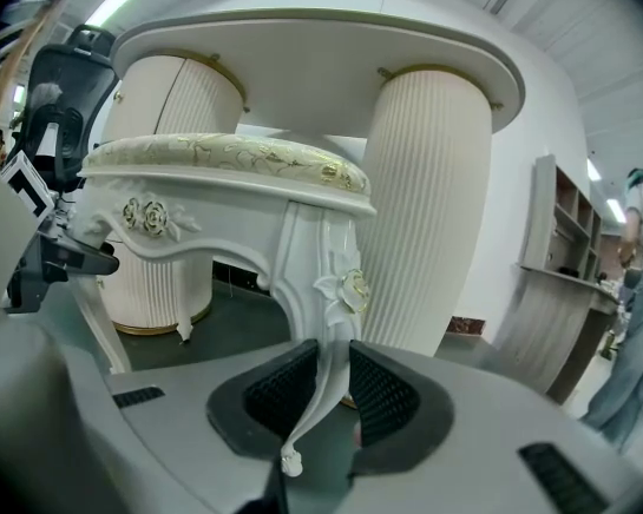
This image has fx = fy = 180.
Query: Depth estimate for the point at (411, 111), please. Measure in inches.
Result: Maybe 9.6 inches.
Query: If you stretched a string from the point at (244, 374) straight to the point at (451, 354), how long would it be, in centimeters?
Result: approx 80.1 centimeters
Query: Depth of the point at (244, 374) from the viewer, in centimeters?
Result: Approximately 6.8 centimeters.
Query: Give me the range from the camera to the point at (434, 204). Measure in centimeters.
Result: It's 26.0 centimeters away.
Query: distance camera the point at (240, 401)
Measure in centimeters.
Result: It's roughly 5.0 centimeters from the lens.
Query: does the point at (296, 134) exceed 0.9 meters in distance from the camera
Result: No
